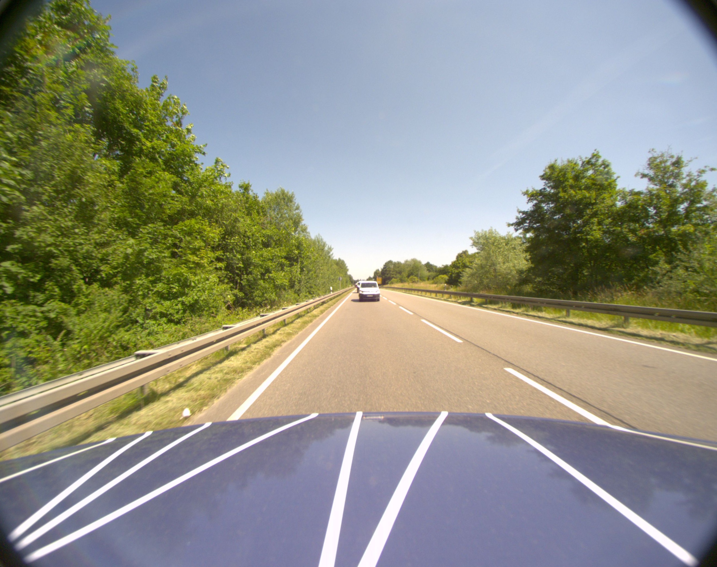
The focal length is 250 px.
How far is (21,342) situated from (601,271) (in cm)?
1950

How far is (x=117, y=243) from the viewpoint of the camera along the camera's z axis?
6.91 meters

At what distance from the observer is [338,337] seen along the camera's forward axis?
7.95 m

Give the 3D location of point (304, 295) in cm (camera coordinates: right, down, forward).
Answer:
(-484, 81, 2179)

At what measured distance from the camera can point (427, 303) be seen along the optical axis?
61.6ft

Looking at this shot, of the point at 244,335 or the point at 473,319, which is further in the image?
the point at 473,319

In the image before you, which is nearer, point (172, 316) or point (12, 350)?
point (12, 350)

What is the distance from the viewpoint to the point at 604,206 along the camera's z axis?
12512 millimetres

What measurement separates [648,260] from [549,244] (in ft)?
15.7

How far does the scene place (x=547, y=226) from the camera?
14.0 meters

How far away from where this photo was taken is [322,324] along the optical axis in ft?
33.8

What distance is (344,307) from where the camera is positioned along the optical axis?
17184mm

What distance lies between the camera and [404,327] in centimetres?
904

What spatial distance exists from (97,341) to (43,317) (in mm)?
976

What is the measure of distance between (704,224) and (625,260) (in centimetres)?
312

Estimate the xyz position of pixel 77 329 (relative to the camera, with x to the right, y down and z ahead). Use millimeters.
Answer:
(-5349, 816, 4766)

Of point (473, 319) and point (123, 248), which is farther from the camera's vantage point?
point (473, 319)

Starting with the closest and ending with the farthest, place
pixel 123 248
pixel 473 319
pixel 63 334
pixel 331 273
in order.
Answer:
pixel 63 334 < pixel 123 248 < pixel 473 319 < pixel 331 273

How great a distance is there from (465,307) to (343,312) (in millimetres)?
7152

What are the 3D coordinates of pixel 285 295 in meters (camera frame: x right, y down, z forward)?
(-5.04, 0.64, 17.02)

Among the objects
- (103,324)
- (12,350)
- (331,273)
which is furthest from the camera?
(331,273)

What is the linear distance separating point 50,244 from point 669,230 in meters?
19.7

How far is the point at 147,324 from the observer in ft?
25.5
